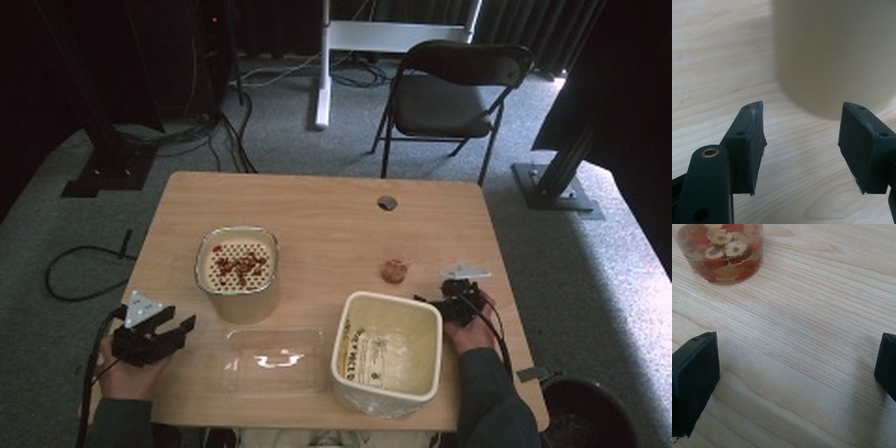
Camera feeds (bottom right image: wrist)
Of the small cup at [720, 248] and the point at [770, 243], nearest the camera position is the small cup at [720, 248].
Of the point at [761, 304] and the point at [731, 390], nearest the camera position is the point at [731, 390].
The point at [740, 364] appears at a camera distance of 4 inches.
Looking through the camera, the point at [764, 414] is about 4 inches away.
